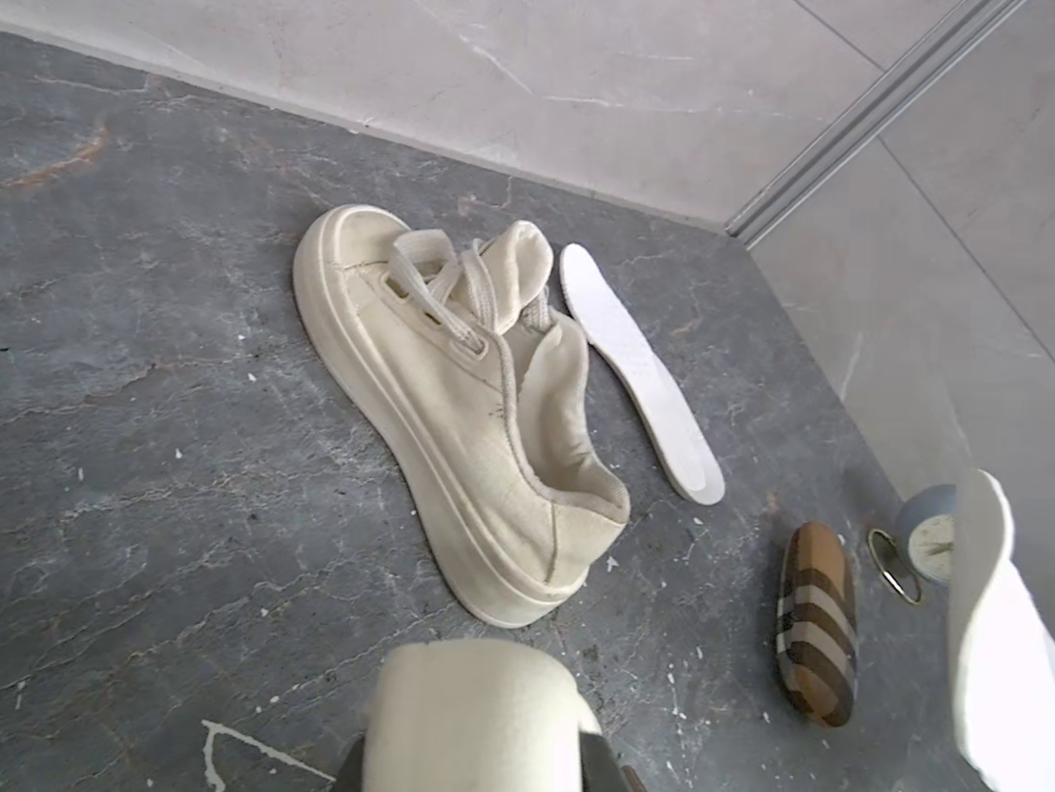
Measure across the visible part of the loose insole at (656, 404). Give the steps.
Real size ≈ 23.4 cm
Opposite edges: (562, 248), (716, 503)
Size in pixels = √((716 - 562)² + (503 - 248)²) = 298 px
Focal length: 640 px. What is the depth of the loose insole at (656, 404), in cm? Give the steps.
Distance from the camera = focal length · real size / size in pixels = 640 · 23.4 / 298 = 50.3 cm
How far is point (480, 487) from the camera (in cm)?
31.2
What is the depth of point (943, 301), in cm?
74.7
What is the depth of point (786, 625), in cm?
45.5
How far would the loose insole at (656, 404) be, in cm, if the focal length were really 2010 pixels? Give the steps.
Distance from the camera = focal length · real size / size in pixels = 2010 · 23.4 / 298 = 157.8 cm
